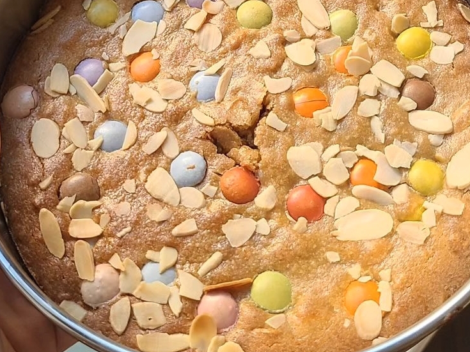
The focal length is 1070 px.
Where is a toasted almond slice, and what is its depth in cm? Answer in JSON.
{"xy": [162, 343], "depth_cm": 37.8}
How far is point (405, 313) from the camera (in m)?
0.380
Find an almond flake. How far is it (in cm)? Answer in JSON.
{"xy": [363, 225], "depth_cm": 39.0}
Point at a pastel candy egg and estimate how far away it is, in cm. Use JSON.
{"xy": [271, 291], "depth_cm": 38.3}
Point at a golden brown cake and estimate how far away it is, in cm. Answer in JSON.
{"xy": [256, 138], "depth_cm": 40.3}
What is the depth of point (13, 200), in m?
0.402
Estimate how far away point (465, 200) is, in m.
0.396
